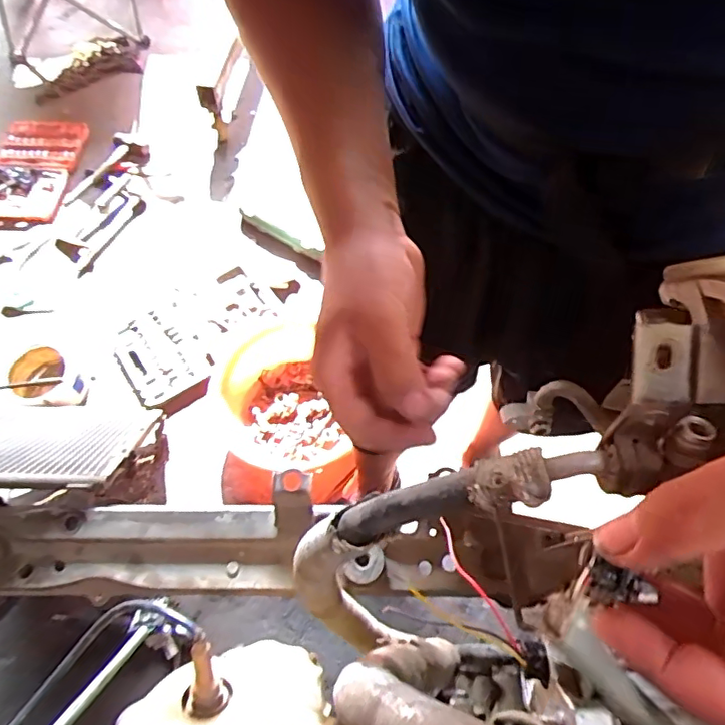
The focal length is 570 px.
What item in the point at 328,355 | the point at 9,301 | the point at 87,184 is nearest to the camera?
the point at 328,355

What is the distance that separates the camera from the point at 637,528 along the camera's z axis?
0.194 metres

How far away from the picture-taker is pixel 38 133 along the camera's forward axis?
1.605m

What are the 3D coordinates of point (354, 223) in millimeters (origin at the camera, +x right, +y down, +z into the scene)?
(-5, -87, 354)

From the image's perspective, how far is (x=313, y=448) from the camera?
1.244 metres

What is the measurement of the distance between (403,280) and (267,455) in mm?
956

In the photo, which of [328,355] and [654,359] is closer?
[654,359]

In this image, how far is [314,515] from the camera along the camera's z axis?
2.218 ft

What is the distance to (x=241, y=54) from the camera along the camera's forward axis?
5.899 ft

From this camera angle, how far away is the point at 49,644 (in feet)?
3.404

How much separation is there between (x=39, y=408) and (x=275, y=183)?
848 mm

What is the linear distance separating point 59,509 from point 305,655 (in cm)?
34.0

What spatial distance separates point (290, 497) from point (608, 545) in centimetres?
49.8

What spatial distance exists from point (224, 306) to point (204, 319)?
0.195ft

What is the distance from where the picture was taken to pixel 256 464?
1.226 m

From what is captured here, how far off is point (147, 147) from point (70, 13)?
732 millimetres

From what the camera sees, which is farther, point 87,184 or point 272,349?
point 87,184

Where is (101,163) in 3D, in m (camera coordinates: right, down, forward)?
(-0.735, -0.560, 1.595)

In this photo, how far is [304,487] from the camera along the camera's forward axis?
0.660 m

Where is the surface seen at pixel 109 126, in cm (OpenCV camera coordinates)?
(-76.1, -71.0, 170.4)

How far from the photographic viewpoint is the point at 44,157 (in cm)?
159.8

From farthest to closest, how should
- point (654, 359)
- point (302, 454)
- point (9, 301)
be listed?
point (9, 301) > point (302, 454) > point (654, 359)

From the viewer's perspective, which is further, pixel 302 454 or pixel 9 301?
pixel 9 301
